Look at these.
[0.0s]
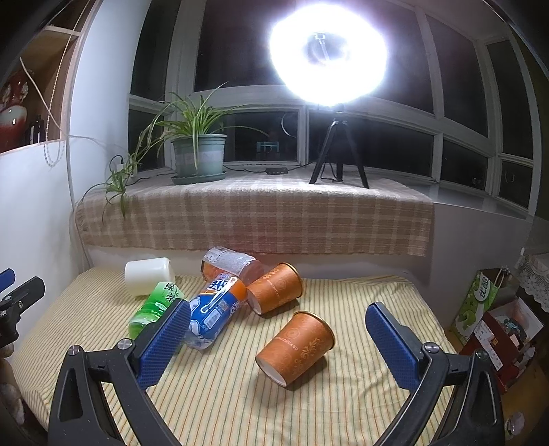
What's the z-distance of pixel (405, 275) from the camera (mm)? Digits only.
448
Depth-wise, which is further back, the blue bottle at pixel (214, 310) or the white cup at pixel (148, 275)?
white cup
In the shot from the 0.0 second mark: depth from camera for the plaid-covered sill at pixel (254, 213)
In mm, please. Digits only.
395
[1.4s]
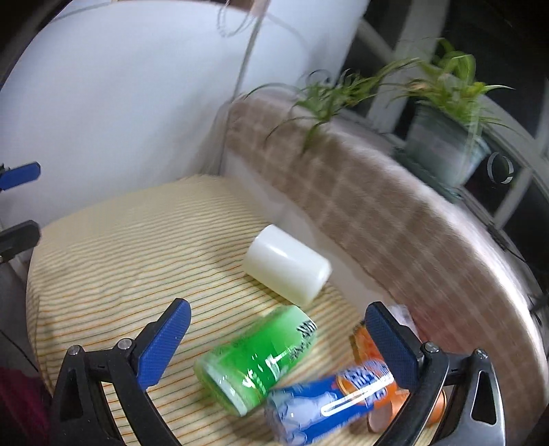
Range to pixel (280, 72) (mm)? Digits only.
393
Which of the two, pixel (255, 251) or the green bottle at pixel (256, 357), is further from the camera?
pixel (255, 251)
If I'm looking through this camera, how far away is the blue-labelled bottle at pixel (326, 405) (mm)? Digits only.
124
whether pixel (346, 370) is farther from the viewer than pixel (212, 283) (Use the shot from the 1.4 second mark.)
no
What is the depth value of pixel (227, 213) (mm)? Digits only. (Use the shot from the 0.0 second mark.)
398
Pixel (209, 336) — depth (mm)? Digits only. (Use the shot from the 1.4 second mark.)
202
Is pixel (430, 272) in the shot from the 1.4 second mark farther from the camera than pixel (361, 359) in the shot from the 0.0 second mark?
no
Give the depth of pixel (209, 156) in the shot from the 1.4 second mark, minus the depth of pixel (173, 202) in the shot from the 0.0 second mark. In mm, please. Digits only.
79
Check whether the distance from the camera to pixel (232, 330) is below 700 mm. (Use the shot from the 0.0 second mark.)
yes
